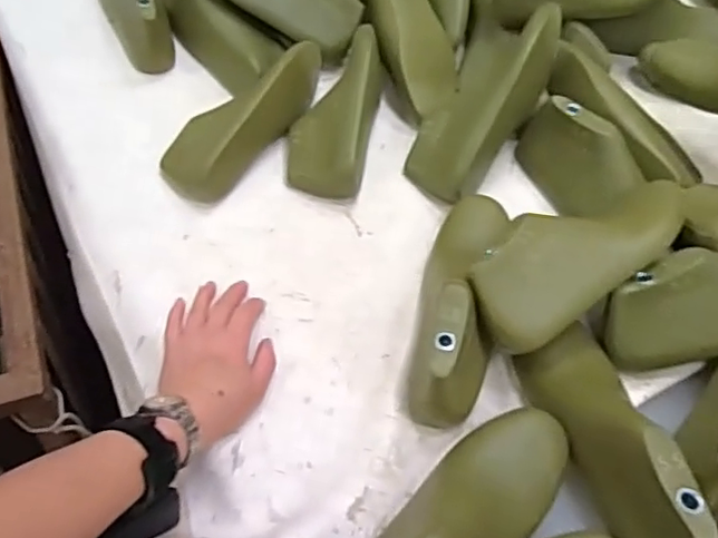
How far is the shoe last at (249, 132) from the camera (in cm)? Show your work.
Edges: (314, 45), (176, 192)
Real span ≈ 21.3 cm
Span in the image = √((314 − 176)² + (192 − 45)²) = 202 px
Focal length ≈ 670 px
Depth = focal length × real span ÷ span in the image = 670 × 21.3 ÷ 202 = 70.6 cm
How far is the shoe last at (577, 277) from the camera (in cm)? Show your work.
Edges: (487, 330), (676, 185)
Real span ≈ 19.9 cm
Span in the image = √((676 − 487)² + (330 − 185)²) = 238 px
Depth = focal length × real span ÷ span in the image = 670 × 19.9 ÷ 238 = 56.0 cm
